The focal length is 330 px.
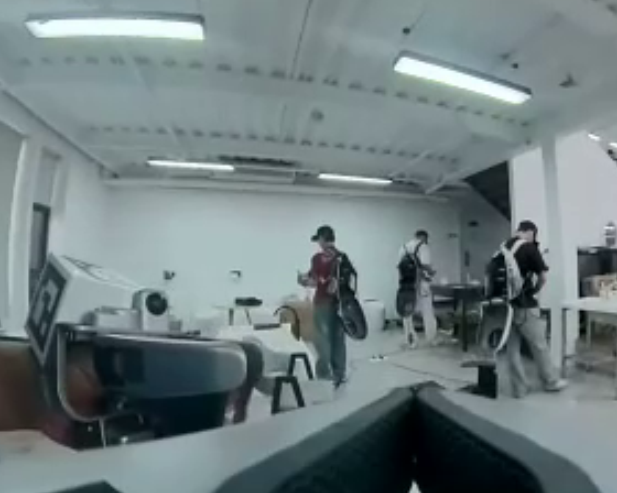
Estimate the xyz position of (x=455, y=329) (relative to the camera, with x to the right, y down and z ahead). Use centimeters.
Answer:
(220.3, 132.5, 472.8)

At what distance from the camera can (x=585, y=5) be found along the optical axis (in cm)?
124.0

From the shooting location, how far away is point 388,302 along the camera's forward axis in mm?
5572

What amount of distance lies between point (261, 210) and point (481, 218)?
3.788 metres

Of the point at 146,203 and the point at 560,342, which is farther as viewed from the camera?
the point at 146,203

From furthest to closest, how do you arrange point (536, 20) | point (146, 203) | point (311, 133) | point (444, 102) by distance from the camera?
point (146, 203) → point (311, 133) → point (444, 102) → point (536, 20)

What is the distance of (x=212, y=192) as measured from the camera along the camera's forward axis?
5.293m

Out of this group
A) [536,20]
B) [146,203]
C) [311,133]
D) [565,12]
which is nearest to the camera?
[565,12]

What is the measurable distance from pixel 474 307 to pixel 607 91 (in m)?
3.173

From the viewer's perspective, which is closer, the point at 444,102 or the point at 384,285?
the point at 444,102

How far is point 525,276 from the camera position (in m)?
2.299

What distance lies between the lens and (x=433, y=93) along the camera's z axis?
290.7cm

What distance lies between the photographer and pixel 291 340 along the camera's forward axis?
2.996 metres

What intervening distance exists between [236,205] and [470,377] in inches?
160.78

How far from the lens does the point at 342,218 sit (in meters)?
5.442

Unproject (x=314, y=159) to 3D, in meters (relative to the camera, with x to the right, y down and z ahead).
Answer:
(0.050, -1.255, 4.820)

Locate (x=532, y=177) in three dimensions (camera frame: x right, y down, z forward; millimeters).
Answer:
(2833, -914, 3562)

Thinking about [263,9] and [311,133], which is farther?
[311,133]

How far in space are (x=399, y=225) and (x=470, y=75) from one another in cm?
365.1

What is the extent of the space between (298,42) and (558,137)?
9.248 feet

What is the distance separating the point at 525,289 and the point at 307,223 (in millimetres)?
3665

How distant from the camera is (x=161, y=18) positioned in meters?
1.724

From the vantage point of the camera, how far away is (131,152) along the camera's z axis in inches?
191.23
